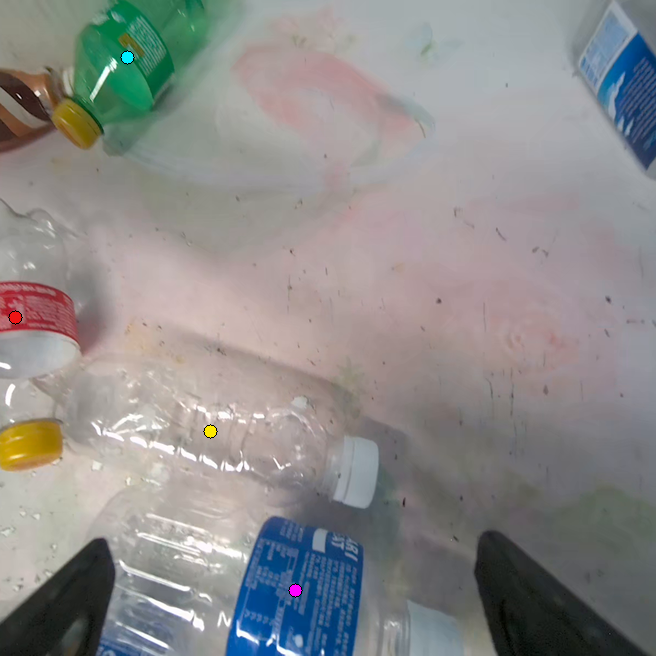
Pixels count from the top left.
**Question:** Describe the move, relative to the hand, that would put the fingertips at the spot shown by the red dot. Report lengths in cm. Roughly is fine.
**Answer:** Left by 15cm / up by 1cm / forward by 13cm

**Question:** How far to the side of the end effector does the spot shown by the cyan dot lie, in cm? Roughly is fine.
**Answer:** Left by 11cm

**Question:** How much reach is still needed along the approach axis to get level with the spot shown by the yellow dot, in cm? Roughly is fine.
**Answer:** 12cm

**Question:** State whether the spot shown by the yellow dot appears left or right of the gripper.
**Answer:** Left

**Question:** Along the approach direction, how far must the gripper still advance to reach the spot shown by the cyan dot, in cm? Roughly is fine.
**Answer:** 27cm

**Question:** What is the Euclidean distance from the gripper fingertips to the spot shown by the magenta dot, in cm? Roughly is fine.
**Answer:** 6cm

